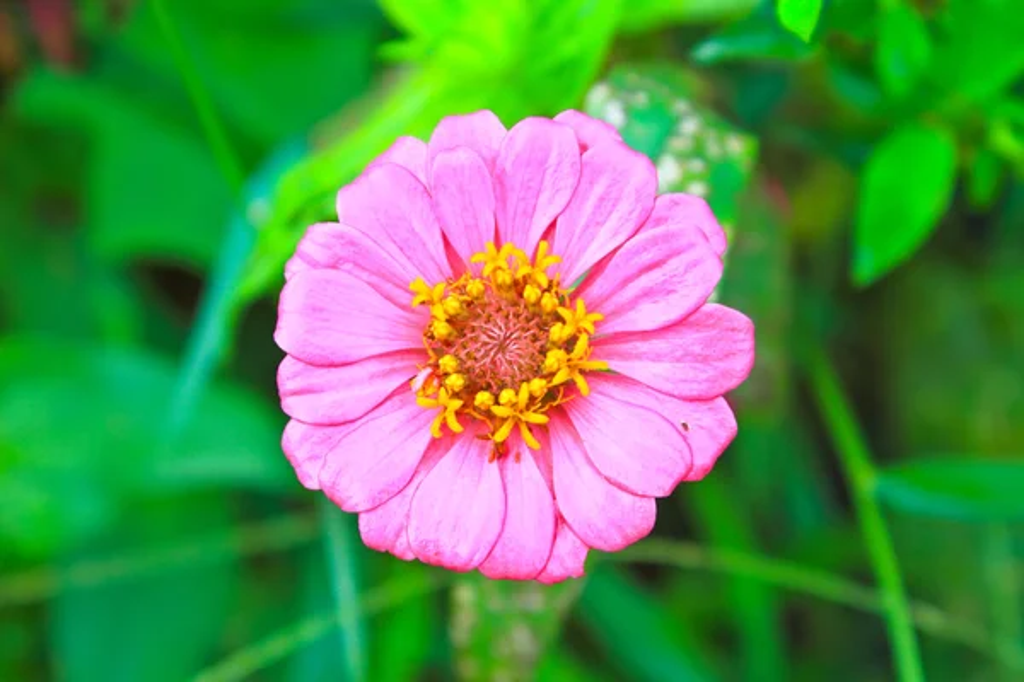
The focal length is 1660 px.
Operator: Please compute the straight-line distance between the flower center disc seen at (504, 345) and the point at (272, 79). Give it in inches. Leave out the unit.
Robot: 4.4
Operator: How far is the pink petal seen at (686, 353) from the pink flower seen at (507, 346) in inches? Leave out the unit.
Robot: 1.0
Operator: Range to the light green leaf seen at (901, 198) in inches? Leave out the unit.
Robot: 9.2
